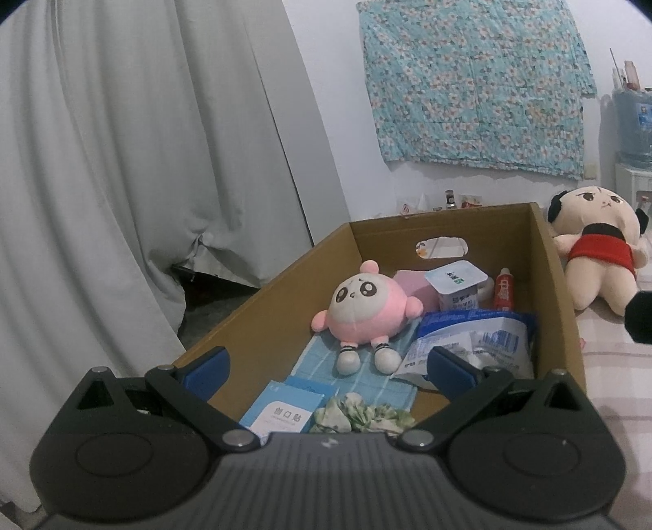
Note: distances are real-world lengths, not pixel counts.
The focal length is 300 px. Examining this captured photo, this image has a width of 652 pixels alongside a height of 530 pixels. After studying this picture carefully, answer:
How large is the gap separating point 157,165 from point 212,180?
30.7 cm

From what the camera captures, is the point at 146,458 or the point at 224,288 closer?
the point at 146,458

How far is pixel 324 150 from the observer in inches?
54.32

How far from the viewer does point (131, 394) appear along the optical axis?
78 mm

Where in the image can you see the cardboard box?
(556, 285)

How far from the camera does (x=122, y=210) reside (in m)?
1.074

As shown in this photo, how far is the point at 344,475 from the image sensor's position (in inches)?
2.00

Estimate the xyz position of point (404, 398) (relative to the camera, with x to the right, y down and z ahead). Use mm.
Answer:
(56, 87, 211)

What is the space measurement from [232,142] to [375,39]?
42.82 inches

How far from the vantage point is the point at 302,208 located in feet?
5.373

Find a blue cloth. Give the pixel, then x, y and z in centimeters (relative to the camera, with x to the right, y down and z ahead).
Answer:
(326, 367), at (-0.1, 7.8, 26.9)

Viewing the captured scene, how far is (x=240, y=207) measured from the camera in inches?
55.99

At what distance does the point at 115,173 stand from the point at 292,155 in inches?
34.60

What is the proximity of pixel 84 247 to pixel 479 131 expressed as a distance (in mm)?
1953

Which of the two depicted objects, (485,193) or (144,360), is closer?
(144,360)

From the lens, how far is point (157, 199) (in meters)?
1.196

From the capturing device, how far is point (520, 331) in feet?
0.621

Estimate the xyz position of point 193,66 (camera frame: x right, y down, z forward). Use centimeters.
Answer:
(-65.9, -104.9, 112.6)
